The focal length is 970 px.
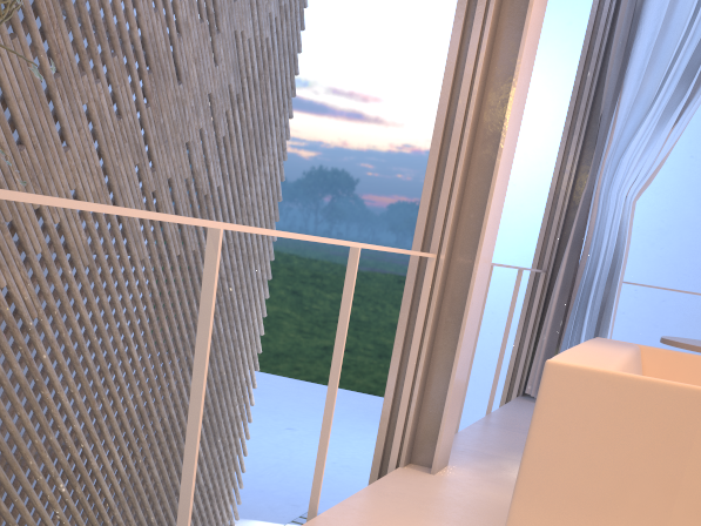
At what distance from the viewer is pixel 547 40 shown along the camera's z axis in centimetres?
1042

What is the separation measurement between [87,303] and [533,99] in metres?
7.08

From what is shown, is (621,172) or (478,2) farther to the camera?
(621,172)

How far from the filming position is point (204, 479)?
5681 millimetres

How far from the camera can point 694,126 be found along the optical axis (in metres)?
9.98

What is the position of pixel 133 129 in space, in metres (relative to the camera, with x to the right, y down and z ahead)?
(-0.86, -0.49, 4.22)

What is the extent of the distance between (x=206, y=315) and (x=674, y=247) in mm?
9252

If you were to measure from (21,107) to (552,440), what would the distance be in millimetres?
2281

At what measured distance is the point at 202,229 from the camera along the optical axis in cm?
510

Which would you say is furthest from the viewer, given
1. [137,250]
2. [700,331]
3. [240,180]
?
[700,331]

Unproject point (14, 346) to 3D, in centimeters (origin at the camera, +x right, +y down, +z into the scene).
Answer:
(-120, 27, 353)

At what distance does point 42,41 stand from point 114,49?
46 cm

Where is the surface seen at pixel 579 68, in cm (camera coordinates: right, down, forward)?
(83, -64, 412)

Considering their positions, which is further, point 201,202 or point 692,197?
point 692,197

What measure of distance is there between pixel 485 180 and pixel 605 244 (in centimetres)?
183

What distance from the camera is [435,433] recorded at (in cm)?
241

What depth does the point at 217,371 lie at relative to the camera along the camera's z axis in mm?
5602

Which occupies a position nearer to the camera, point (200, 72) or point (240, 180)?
point (200, 72)

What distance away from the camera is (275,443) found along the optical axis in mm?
9294

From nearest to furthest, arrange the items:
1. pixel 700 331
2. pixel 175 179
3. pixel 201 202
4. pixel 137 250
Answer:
pixel 137 250 → pixel 175 179 → pixel 201 202 → pixel 700 331

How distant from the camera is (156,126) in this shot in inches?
175

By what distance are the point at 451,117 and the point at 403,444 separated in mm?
707

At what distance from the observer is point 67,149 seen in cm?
370
